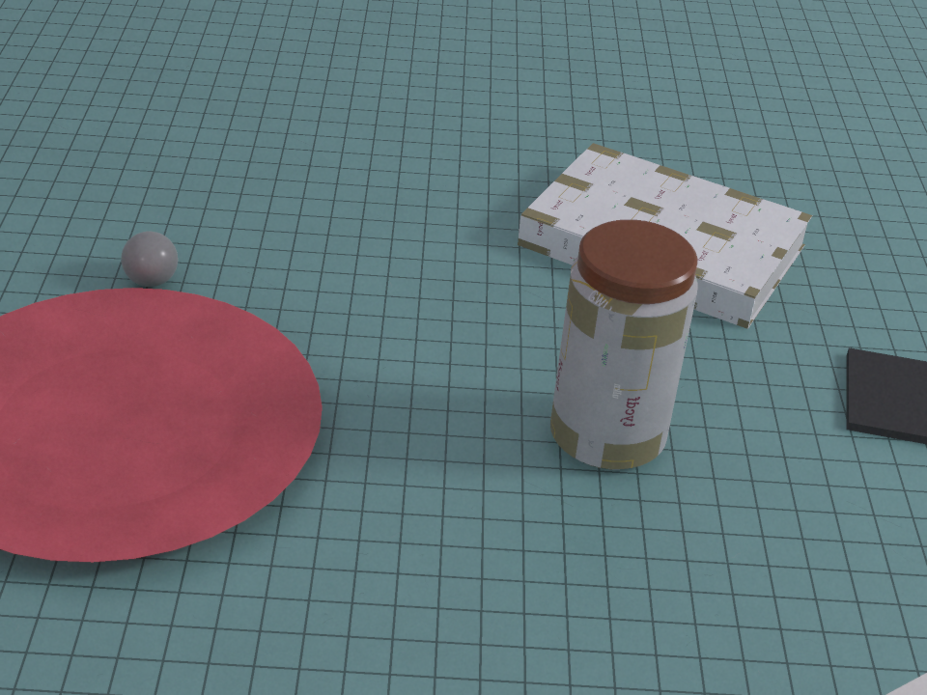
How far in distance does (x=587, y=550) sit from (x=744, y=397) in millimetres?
192

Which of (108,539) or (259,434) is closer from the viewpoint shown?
(108,539)

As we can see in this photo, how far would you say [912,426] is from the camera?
968 mm

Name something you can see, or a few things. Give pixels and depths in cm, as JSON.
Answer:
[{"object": "book", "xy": [691, 206], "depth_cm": 112.5}, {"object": "plate", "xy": [144, 422], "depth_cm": 92.6}]

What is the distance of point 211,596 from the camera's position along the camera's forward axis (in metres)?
0.82

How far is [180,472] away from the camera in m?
0.89

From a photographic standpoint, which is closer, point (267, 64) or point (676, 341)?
point (676, 341)

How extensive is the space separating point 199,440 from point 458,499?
168 mm

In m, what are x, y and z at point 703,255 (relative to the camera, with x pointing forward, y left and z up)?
(1.073, -0.177, 0.068)

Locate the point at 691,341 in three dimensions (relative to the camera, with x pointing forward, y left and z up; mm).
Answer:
(1036, -163, 4)

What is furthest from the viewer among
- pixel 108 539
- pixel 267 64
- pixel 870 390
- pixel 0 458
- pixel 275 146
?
pixel 267 64

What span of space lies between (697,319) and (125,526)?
0.44m

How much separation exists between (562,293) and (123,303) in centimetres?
31.6

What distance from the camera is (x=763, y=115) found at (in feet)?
4.28

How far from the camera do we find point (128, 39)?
1340 millimetres

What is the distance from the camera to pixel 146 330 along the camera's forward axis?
0.99 m

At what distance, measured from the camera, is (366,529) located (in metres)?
0.87

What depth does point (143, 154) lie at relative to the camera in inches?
46.63
